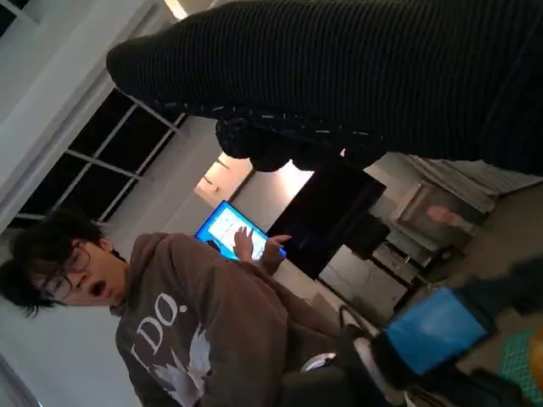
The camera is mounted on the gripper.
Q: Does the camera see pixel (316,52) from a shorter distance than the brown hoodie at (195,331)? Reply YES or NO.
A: YES.
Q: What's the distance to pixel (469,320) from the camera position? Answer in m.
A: 0.223 meters.
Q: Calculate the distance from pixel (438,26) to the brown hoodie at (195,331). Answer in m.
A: 0.685 meters.
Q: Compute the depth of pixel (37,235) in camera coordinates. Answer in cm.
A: 69.0 centimeters.
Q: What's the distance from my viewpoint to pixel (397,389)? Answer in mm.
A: 245 millimeters.
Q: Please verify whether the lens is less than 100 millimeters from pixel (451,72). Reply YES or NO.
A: YES.
